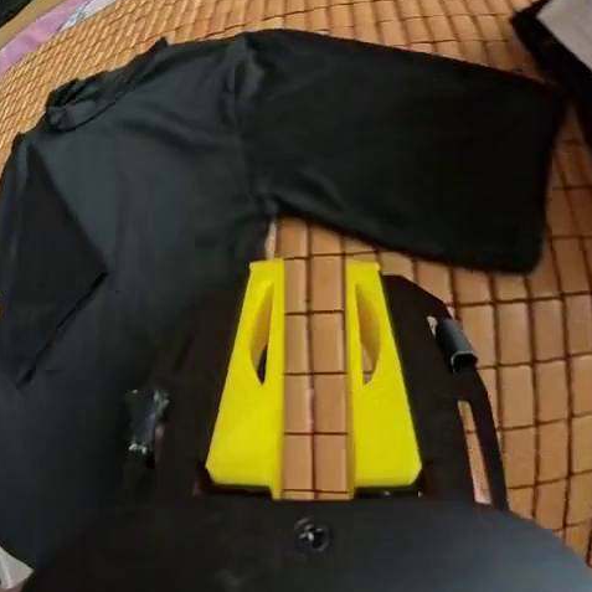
- If you stretched a string from the point at (557, 184) straight to the point at (339, 436), how long would it be (mm)?
- 224 millimetres
- If you stretched a string from the point at (179, 310) straight to the point at (19, 289), how long would it be (mm)?
- 223 millimetres
- If you stretched a string from the point at (286, 8) straight to the point at (408, 63), how long would it be (mm)?
- 162 millimetres
- Guess how far the point at (339, 436) is from the lens. Use mm.
- 209 millimetres
